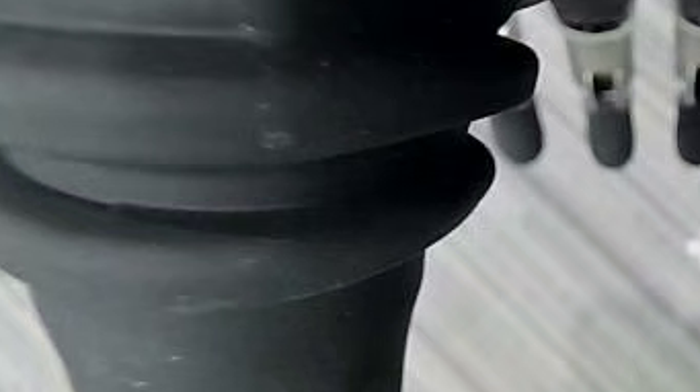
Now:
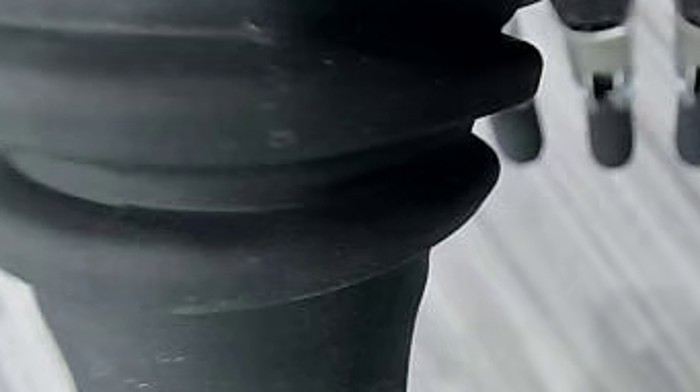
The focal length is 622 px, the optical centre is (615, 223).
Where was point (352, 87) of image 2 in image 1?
on the gripper
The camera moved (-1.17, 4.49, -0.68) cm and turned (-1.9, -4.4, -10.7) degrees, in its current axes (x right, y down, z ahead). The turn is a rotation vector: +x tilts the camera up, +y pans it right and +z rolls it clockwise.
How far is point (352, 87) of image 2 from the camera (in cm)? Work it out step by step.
Match in image 1: it moves with the camera, so can't triangulate
Estimated depth ≈ 4.7 cm
